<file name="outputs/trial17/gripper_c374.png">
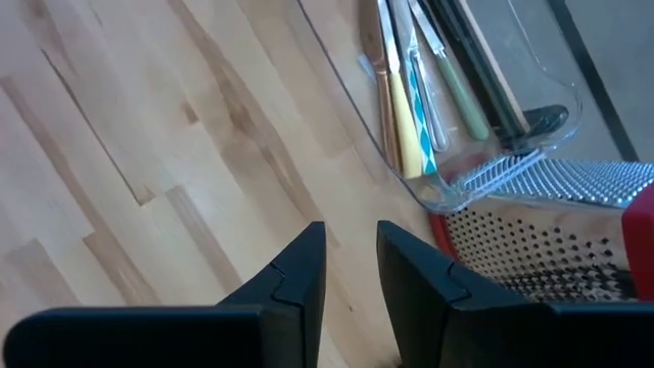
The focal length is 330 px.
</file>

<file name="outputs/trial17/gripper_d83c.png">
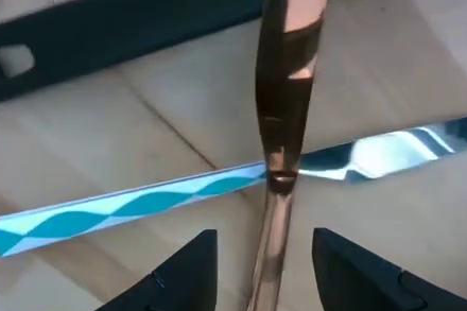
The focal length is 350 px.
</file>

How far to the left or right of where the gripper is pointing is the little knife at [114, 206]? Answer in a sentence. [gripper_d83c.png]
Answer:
The side offset from the fingertips to the little knife at [114, 206] works out to 5.8 cm left.
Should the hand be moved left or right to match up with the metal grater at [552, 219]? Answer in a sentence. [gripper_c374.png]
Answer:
To center on the metal grater at [552, 219], the arm must translate right.
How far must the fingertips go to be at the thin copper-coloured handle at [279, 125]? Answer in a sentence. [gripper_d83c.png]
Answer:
Measured at the fingertips, my distance to the thin copper-coloured handle at [279, 125] is 3.9 cm.
